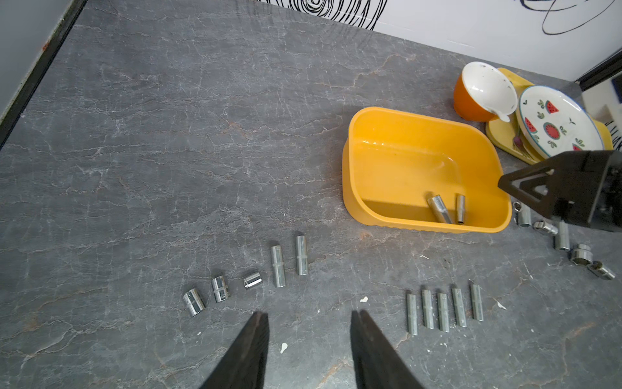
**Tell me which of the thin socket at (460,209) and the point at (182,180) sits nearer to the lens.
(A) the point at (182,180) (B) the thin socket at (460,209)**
(A)

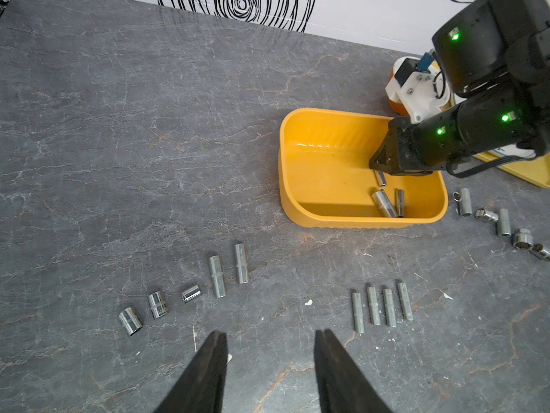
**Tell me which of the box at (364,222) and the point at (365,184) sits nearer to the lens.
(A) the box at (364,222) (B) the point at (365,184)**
(A)

